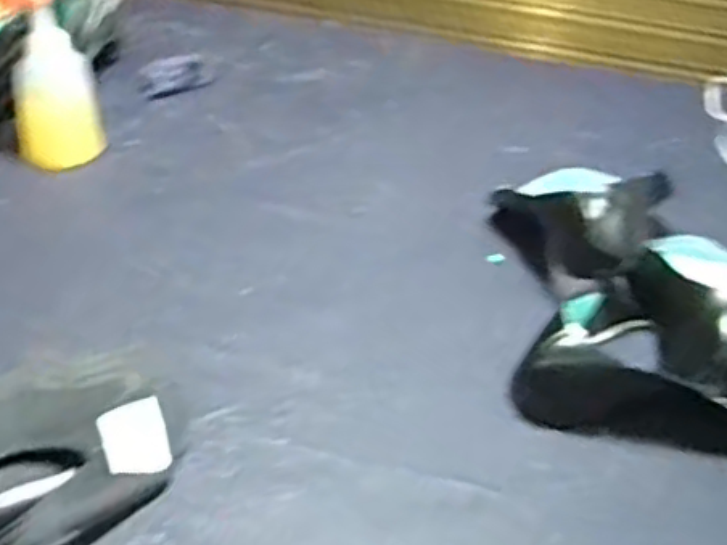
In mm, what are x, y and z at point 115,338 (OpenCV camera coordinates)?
(-176, 46, 683)

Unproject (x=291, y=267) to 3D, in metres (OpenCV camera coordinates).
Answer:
(-0.057, -0.004, 0.762)

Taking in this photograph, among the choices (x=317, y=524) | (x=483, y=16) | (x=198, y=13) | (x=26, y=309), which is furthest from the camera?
(x=483, y=16)

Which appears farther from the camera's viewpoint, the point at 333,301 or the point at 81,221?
the point at 81,221

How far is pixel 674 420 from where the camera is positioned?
2.051 ft

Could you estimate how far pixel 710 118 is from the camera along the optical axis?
1047 mm

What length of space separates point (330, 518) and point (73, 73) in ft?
1.622

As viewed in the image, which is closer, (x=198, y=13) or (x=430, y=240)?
(x=430, y=240)

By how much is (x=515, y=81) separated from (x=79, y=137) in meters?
0.494

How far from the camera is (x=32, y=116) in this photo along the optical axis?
861 millimetres

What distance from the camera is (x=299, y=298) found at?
72.9 cm

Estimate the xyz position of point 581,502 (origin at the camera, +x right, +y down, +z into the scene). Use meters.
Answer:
(0.141, 0.148, 0.590)

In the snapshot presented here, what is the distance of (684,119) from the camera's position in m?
1.039

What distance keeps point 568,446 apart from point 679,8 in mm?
1760

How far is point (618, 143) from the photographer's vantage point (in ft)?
3.256

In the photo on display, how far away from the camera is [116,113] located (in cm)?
95.5

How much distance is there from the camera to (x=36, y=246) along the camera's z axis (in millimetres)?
777

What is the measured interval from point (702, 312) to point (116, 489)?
0.408 meters

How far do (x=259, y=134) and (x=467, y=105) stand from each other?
0.798 ft

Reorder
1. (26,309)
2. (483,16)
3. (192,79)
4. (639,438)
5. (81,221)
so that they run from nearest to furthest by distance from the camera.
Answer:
(639,438) → (26,309) → (81,221) → (192,79) → (483,16)

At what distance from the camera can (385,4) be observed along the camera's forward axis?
7.731ft

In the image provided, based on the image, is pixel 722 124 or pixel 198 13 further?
pixel 198 13
